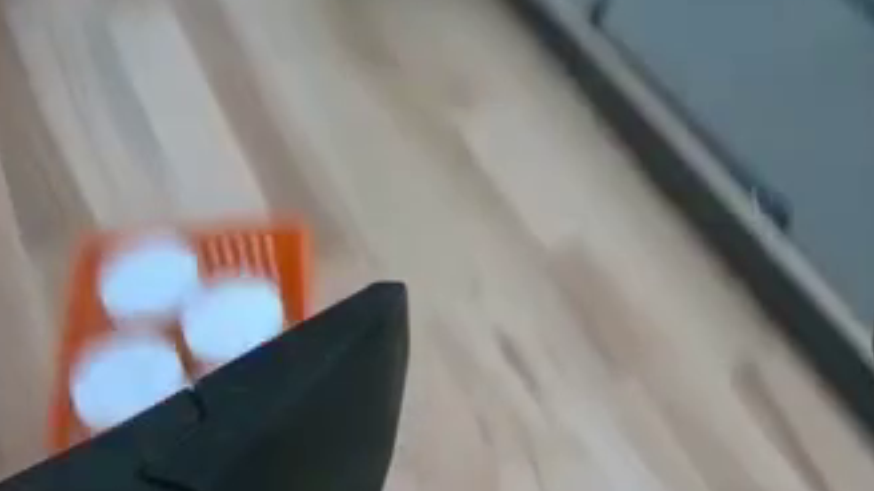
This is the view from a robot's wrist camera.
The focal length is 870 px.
<question>With depth held fixed, what translation aligns the gripper with the white cap located at x=235, y=316? Measure in centimetres. Answer in a sentence.</question>
<answer>Jog 16.3 cm left and 15.2 cm down.</answer>
<question>In image terms, is the orange basket located at x=243, y=249 left of the end effector?</question>
<answer>yes</answer>
<question>What depth does the camera see the white cap located at x=235, y=316 at? Measure in centimetres. Tell me briefly.</question>
<answer>Looks like 40.2 cm.</answer>
<question>Given the gripper's current pointing direction, how far ahead of the fingertips is the orange basket located at x=243, y=249? Measure in centimetres. Tell me briefly.</question>
<answer>32.8 cm.</answer>
